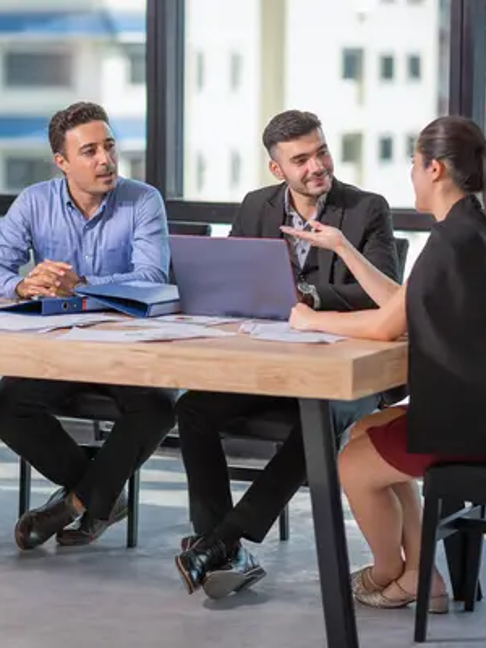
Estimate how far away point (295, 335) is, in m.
5.09
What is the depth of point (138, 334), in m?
5.10
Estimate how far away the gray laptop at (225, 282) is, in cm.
546.0
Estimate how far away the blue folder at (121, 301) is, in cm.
566.3
